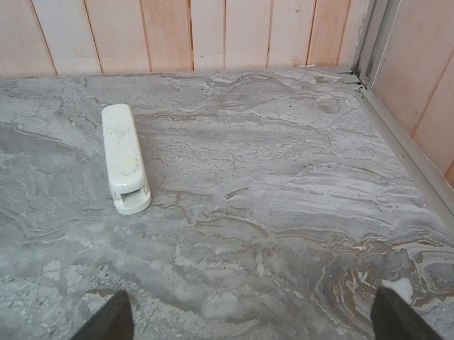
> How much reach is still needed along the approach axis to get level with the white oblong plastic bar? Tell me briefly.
About 0.158m, forward only.
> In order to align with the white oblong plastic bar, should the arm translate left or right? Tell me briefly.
left
